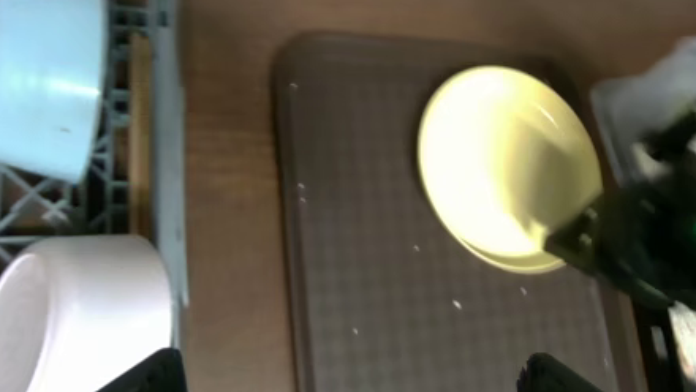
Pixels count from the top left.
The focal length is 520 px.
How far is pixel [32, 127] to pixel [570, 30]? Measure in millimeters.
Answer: Around 500 mm.
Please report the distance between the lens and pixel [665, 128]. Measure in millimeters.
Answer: Around 367 mm.
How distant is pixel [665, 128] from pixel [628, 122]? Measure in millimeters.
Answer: Around 143 mm.
